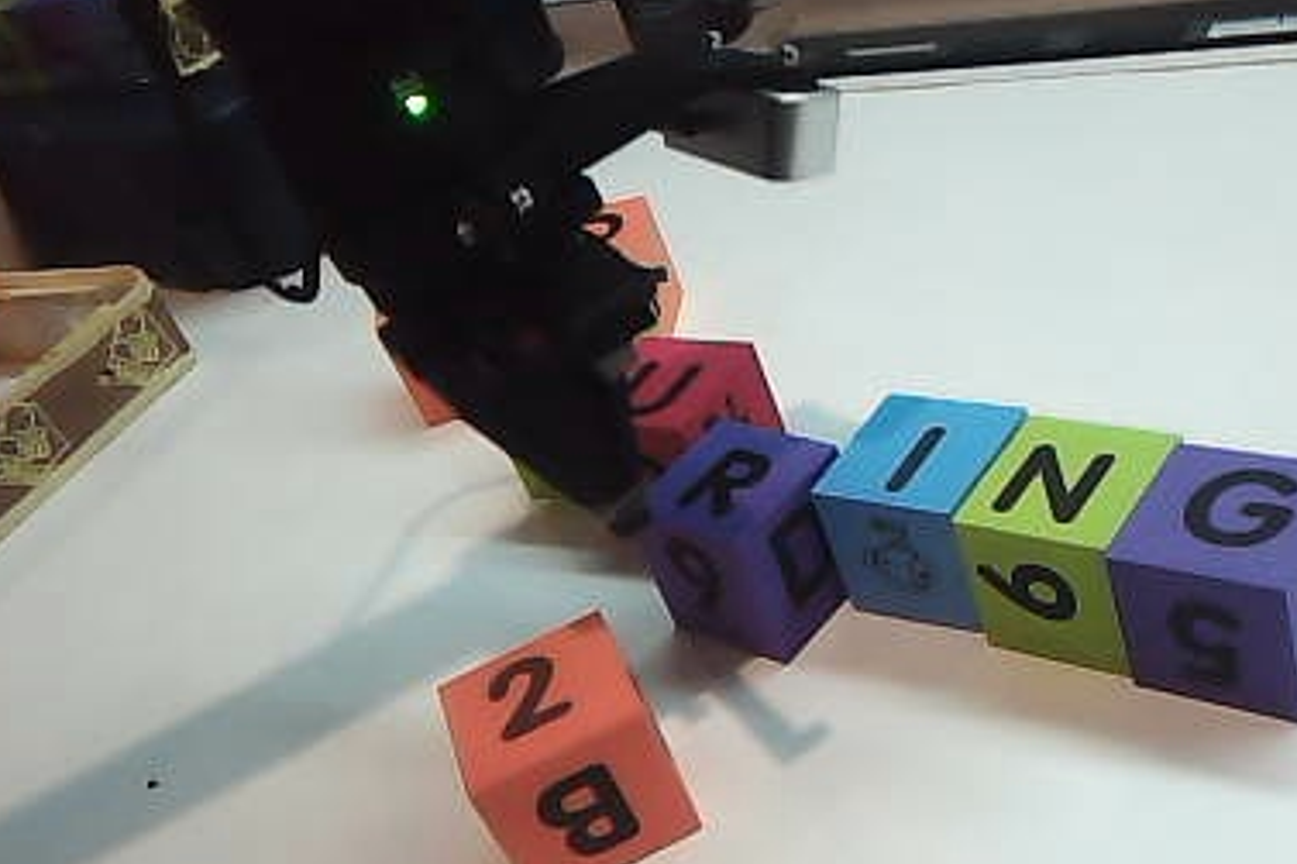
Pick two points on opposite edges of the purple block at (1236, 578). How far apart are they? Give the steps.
Actual size ≈ 6.7 cm
Edge pixels: (1211, 699), (1263, 456)
Size in pixels = √((1263 - 1211)² + (699 - 456)²) = 249 px
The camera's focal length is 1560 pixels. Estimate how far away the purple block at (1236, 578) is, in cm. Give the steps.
Distance from the camera = focal length × actual size / size in pixels = 1560 × 6.7 / 249 = 42.0 cm
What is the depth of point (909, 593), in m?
0.48
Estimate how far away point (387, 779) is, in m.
0.50
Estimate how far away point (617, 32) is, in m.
0.96
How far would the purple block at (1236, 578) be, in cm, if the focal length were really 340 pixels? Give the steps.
Distance from the camera = focal length × actual size / size in pixels = 340 × 6.7 / 249 = 9.1 cm
